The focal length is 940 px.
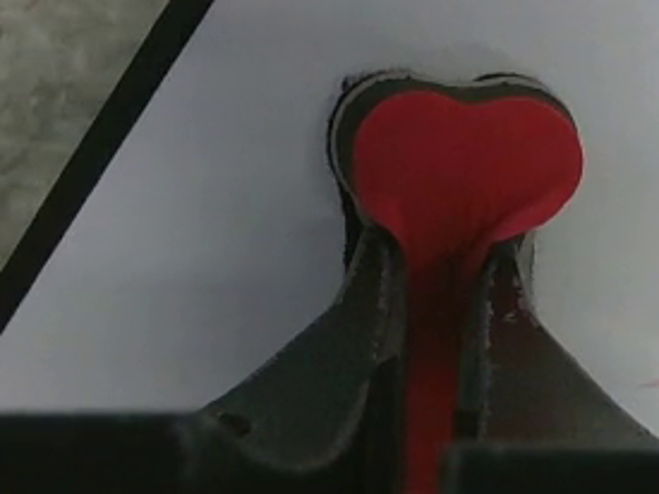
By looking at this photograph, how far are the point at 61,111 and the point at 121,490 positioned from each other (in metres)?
0.209

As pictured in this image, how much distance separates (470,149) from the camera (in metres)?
0.132

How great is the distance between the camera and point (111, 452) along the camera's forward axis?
38 mm

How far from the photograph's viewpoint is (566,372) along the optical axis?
91 mm

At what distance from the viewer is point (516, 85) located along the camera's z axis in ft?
0.440

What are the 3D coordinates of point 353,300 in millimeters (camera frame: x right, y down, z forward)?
(3, 6, 115)

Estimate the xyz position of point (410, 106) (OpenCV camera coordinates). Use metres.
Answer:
(0.012, -0.020, 0.131)

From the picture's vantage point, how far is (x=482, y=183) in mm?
132

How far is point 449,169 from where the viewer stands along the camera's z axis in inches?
5.21

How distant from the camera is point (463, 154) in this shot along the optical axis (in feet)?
0.432

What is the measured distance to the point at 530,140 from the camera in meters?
0.131

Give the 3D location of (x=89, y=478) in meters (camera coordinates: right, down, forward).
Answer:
(-0.009, 0.008, 0.037)

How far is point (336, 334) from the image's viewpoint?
104 millimetres
